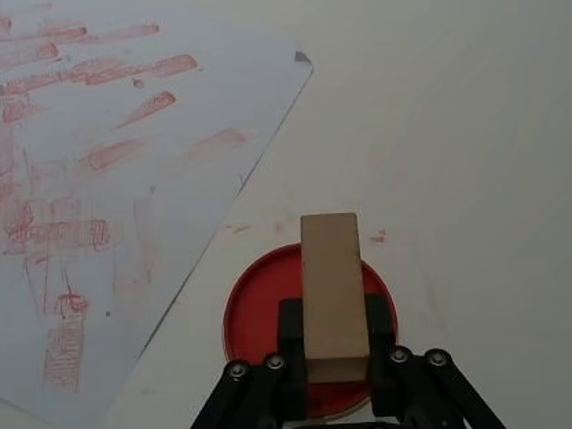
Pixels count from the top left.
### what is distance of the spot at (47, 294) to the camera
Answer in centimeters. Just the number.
23.3

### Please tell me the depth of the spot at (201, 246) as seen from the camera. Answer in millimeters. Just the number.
241

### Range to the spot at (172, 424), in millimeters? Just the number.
208

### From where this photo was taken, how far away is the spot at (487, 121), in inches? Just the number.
10.8

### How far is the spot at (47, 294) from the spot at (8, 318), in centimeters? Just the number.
1.6

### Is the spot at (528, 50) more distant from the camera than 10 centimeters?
Yes

